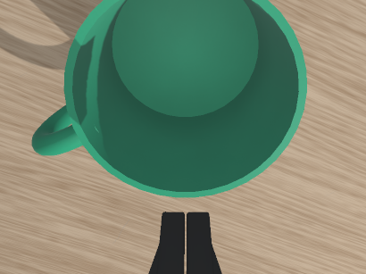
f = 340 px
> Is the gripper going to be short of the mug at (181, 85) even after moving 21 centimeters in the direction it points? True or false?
false
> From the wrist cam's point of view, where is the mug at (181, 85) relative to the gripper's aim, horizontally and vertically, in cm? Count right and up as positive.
(-0.3, 1.5)
